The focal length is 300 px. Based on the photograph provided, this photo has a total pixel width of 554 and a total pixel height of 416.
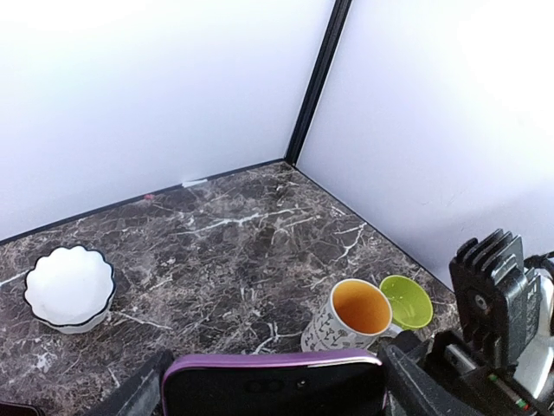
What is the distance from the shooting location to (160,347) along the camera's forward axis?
0.350 m

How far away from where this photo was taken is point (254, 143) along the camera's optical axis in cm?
76.7

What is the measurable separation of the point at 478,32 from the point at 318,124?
1.655 feet

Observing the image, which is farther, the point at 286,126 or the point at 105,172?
the point at 286,126

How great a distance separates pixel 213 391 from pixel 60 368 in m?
0.352

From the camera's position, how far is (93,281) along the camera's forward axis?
0.375 m

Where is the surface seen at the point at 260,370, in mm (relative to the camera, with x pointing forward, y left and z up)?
(78, 3, -47)

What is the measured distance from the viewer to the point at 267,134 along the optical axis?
77.7cm

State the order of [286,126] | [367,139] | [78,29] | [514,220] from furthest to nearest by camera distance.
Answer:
[286,126] > [367,139] > [514,220] > [78,29]

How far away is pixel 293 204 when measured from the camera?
0.687 metres

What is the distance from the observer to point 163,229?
1.709ft

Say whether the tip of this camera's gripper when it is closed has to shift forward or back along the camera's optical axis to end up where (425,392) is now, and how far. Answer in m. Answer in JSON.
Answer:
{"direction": "back", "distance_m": 0.033}

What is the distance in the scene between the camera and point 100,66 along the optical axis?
0.381 meters

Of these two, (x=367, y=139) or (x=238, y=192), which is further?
(x=367, y=139)

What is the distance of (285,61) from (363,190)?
390mm

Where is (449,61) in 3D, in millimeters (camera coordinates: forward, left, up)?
(513, -393, 321)

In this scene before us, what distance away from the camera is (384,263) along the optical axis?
1.964ft

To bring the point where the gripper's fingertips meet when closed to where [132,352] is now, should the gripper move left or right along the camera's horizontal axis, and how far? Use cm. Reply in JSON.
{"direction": "left", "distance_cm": 18.3}

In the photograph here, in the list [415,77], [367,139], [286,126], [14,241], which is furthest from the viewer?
[286,126]

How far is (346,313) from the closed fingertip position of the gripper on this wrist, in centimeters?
32.6

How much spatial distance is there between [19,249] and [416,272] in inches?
31.32

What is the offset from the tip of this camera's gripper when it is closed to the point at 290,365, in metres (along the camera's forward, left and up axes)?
(-0.014, -0.004, 0.009)

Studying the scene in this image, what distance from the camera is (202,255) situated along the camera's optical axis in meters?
0.499

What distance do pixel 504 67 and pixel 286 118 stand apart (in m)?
0.568

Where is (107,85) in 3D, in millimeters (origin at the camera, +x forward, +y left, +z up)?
(410, 266, 203)

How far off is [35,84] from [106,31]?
13.5 centimetres
